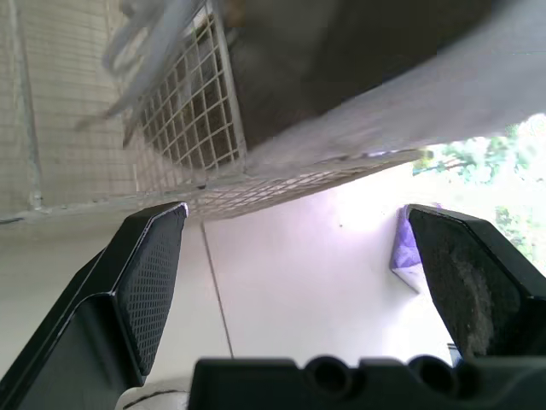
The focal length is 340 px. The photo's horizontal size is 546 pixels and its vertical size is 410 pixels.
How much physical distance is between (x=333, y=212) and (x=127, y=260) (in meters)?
0.343

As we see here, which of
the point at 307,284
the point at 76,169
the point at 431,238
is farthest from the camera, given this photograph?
the point at 307,284

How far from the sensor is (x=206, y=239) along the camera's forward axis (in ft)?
0.964

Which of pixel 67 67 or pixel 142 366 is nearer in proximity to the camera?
pixel 142 366

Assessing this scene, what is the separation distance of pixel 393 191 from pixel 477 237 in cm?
42.0

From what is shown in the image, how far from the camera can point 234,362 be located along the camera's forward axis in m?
0.047

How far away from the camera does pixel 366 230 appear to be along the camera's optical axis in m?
0.421

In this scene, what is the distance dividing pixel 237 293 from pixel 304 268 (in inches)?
3.29

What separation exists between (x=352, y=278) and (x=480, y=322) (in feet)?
1.074

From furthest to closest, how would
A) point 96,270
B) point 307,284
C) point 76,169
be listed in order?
point 307,284 → point 76,169 → point 96,270

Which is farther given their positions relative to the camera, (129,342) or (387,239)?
(387,239)

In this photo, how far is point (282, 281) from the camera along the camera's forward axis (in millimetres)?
329

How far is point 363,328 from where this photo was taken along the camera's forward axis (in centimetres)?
37.9

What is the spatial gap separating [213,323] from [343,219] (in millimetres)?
198

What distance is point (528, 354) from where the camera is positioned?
59 mm

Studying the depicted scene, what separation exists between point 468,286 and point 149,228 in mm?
72

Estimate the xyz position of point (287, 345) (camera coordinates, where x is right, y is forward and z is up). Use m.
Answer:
(0.012, 0.315, -0.133)

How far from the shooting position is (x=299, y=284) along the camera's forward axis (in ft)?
1.116

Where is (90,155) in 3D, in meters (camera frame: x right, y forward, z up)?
(-0.142, 0.254, 0.039)

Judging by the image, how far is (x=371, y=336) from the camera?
0.382 metres

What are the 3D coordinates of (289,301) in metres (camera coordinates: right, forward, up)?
(0.014, 0.329, -0.094)

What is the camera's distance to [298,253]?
349mm
